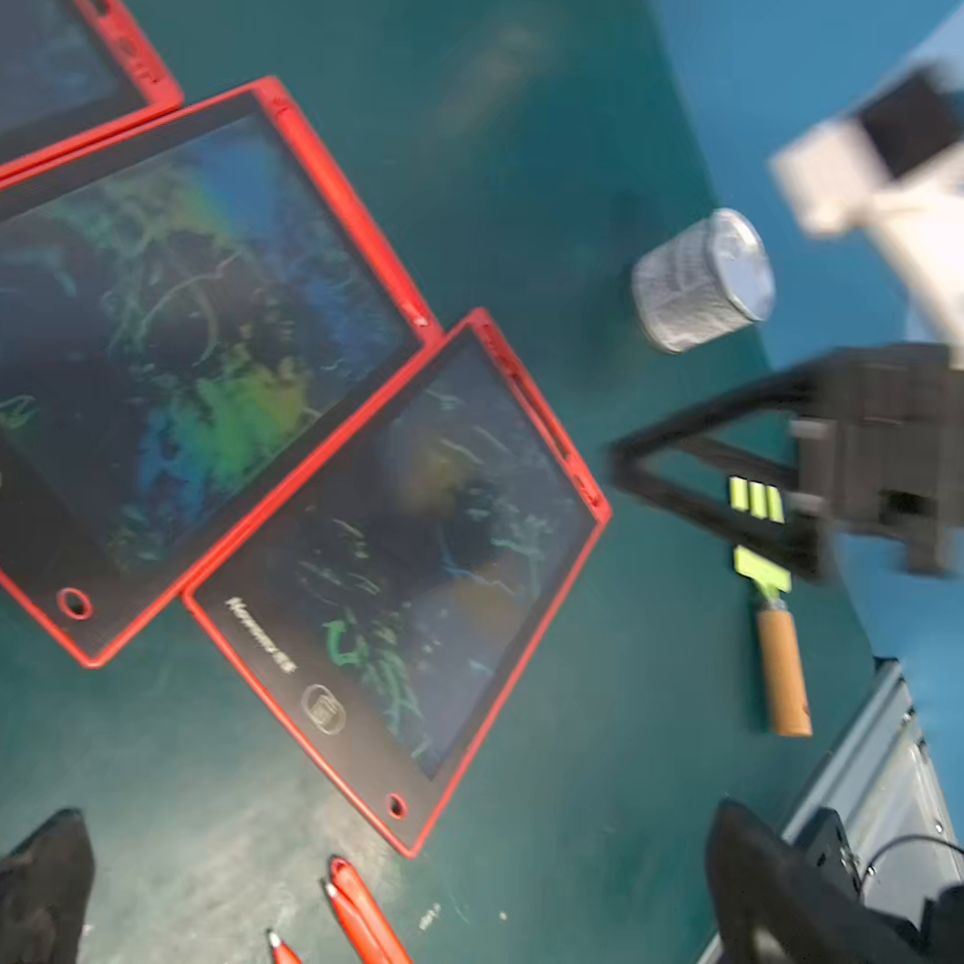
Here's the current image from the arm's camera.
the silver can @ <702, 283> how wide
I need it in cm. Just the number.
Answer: 9.0
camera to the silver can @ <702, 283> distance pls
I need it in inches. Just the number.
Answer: 15.4
